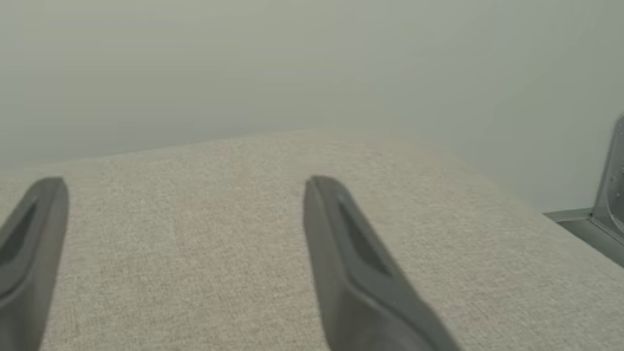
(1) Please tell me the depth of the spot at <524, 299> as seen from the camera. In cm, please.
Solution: 32.8 cm.
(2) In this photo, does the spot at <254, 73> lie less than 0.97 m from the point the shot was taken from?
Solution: Yes.
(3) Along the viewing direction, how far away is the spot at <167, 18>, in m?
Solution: I'd say 0.682 m.
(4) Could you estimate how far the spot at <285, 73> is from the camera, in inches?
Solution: 30.5 in, roughly.
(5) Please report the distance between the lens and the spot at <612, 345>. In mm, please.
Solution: I'd estimate 306 mm.
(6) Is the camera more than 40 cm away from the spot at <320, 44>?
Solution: Yes.
